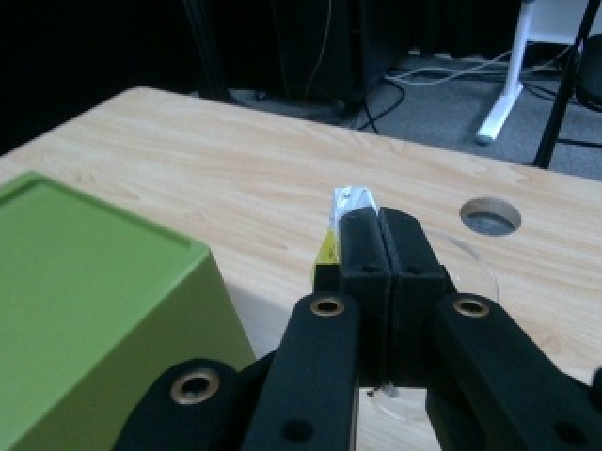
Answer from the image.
How far apart are the spot at column 427, row 211 and the spot at column 200, row 245 in real space, point to point (inches)? A rough figure will do.
About 9 in, straight-line.
How far apart are the spot at column 117, row 419 and the spot at column 480, row 331 in real space, point to point (inches)? A rough figure will do.
About 5 in, straight-line.
How far apart are the spot at column 168, row 265 and the spot at column 100, row 119 in real space, point to point (inches)? A rough figure will do.
About 19 in, straight-line.
What's the distance to the spot at column 427, row 211 from the camera position (inches)? A rough figure will do.
Looks like 14 in.
Depth-wise, which is further back, the spot at column 100, row 119 or the spot at column 117, row 419?
The spot at column 100, row 119 lies farther out.
Given 3 in, is the spot at column 200, row 245 nearer the camera than that? Answer yes or no.
no
